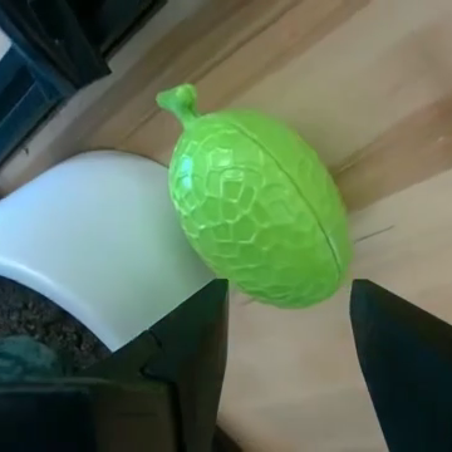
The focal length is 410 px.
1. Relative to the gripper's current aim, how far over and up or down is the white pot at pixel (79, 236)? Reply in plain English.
6.4 cm to the left and 1.2 cm up in the gripper's frame.
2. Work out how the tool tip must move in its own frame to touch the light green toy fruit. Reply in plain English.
1.1 cm to the left, 2.4 cm up and 1.0 cm forward to get there.
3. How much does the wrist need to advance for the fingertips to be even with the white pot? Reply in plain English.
That'd be 1.5 cm.
